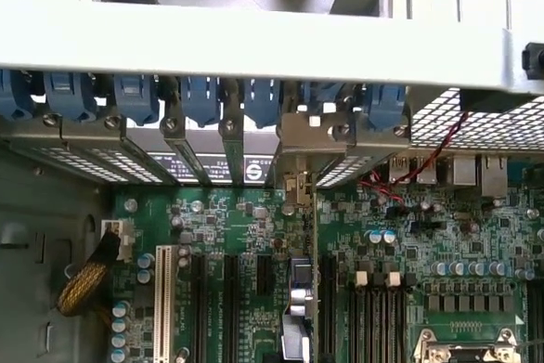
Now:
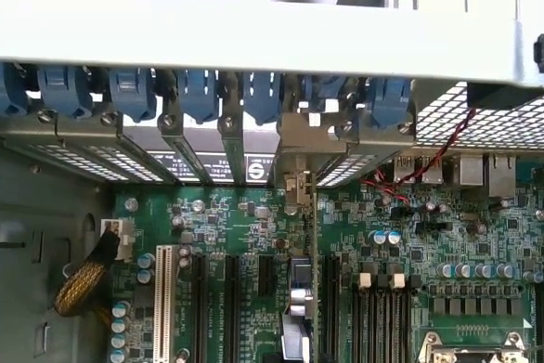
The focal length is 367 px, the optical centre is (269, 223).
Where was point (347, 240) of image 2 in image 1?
[344, 240]
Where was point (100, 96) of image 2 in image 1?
[104, 100]
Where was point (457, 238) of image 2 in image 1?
[451, 236]
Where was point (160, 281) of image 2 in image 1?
[159, 281]
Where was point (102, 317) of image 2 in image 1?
[103, 317]
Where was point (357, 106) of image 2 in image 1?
[354, 109]
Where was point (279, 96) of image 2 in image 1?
[279, 100]
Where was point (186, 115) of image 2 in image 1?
[187, 118]
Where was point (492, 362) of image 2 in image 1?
[485, 358]
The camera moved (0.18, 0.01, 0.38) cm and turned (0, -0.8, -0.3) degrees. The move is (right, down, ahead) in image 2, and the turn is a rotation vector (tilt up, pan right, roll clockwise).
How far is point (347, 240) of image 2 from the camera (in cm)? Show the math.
In image 1: (344, 240)
Lens distortion: small
With the camera's turn undone = (344, 240) rotated by (0, 0.8, 0.3) degrees = (349, 240)
Disparity in x = 349 − 347 = 2 px, too small to triangulate
Depth ≈ 23.7 cm
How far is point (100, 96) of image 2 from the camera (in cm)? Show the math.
In image 1: (104, 100)
Lens distortion: small
With the camera's turn undone = (104, 100) rotated by (0, 0.8, 0.3) degrees = (111, 100)
Disparity in x = 111 − 100 = 11 px
Pixels from centre = 111 − 269 = -158 px
Depth = (focal length × move right − pixels from centre × move ahead) ÷ disparity = (367 × 0.18 − (-158) × 0.38) ÷ 11 = (66.06 − (-60.04)) ÷ 11 = 126.1 ÷ 11 = 11.5 cm
